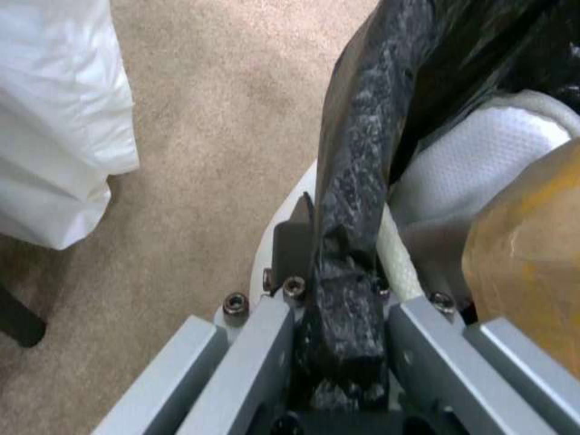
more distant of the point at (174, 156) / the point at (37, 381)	The point at (174, 156)
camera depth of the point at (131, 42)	53 centimeters
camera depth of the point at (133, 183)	44 centimeters
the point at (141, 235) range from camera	42 centimeters
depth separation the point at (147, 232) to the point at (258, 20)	25 centimeters
